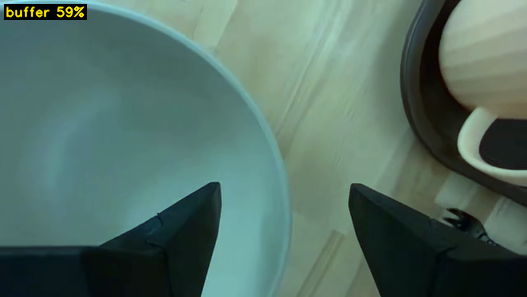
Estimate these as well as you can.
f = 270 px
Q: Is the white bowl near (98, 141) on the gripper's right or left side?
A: left
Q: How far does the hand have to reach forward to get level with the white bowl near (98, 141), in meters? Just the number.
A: 0.061
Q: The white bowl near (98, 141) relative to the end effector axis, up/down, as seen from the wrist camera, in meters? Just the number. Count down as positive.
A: -0.004
